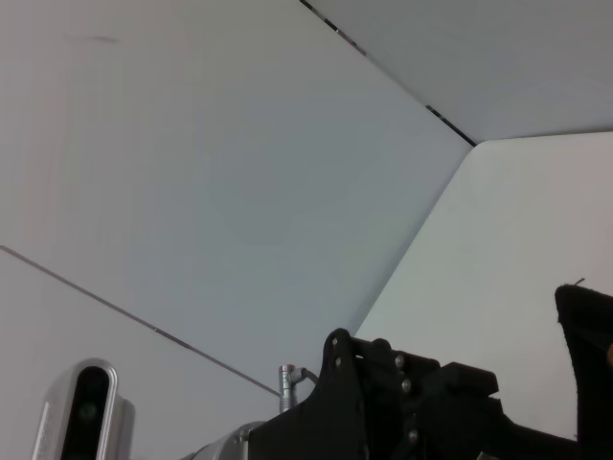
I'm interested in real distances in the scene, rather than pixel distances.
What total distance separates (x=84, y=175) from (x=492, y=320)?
1.427ft

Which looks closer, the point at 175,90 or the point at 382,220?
the point at 175,90

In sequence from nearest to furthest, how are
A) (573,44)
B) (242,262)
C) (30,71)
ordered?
(573,44), (30,71), (242,262)

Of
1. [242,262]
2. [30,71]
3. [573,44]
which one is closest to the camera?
[573,44]

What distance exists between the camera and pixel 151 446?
2.190 ft

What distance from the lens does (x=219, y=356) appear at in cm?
68.4

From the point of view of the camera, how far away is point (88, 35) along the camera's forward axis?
1.940ft

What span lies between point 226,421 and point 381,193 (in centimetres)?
33.9

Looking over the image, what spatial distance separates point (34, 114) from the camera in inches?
22.97

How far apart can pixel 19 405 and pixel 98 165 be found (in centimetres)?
26.4

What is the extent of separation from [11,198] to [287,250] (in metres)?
0.30

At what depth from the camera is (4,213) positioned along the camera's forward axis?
0.58 m

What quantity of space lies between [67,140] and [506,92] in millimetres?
459

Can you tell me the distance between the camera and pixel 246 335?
694mm

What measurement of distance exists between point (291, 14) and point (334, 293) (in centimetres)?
33.6

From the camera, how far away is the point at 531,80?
1.882 feet

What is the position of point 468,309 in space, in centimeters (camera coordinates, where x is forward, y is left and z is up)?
(59.0, -15.8, -7.9)

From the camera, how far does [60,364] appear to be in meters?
0.62

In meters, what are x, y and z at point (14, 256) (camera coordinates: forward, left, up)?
(0.593, 0.302, -0.025)

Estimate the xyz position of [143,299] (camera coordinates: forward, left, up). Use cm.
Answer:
(64.4, 18.8, -7.5)

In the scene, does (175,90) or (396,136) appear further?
(396,136)

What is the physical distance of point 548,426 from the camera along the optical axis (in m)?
0.44
